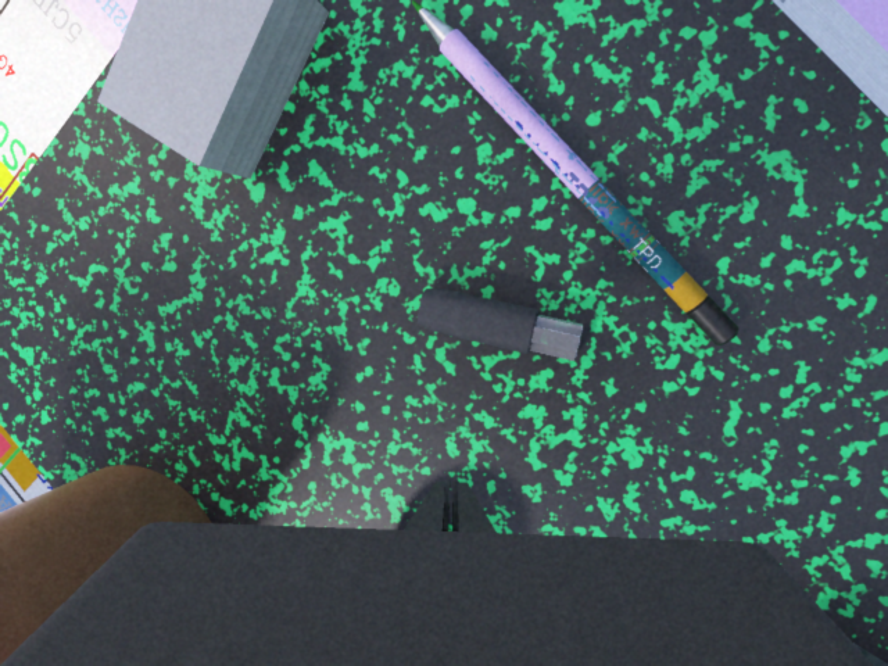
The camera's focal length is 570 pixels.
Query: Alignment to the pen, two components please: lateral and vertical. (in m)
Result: 0.040 m to the right and 0.081 m up.
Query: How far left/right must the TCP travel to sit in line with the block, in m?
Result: About 0.076 m to the left, I think.
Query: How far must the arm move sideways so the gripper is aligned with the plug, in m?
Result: Just about 0.014 m to the right.
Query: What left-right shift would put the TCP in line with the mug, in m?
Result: Should be 0.125 m to the left.
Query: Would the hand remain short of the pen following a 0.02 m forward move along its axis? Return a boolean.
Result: true
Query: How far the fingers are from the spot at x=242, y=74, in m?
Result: 0.141 m in a straight line.
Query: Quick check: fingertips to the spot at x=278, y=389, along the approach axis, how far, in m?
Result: Estimated 0.071 m.
